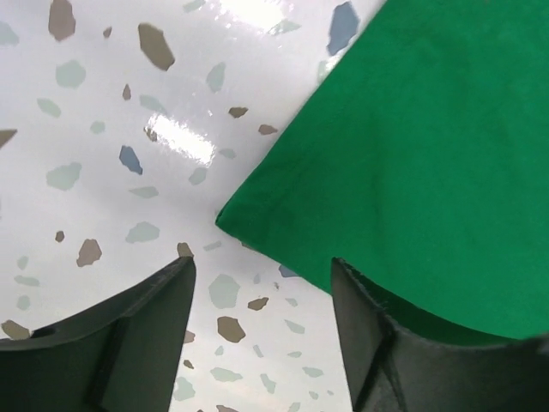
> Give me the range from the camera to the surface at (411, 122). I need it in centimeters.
16.3 cm.
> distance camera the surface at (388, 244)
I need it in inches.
7.3 in.
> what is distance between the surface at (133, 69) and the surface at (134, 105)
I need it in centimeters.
1.6 cm.
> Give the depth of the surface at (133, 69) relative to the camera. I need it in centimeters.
15.6 cm.
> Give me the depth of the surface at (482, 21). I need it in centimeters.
14.8 cm.
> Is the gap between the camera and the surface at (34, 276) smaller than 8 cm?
No.
